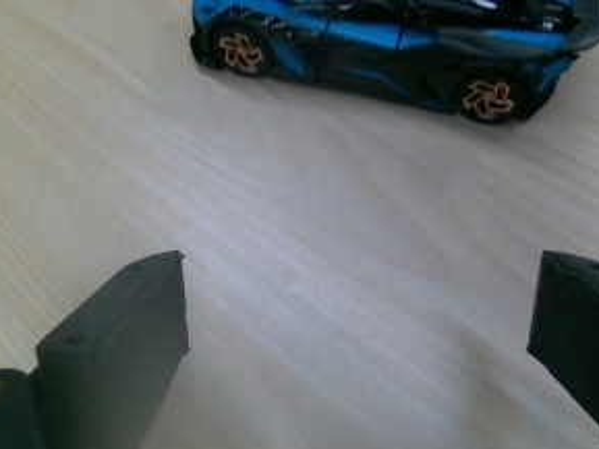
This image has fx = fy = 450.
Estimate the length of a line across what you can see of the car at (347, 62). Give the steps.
True size ≈ 13.0 cm
Edge pixels: (200, 62), (571, 62)
Size in pixels = 571 - 200 = 371 px
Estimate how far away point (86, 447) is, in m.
0.064
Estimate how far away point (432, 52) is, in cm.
14.4
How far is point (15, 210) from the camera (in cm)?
14.7
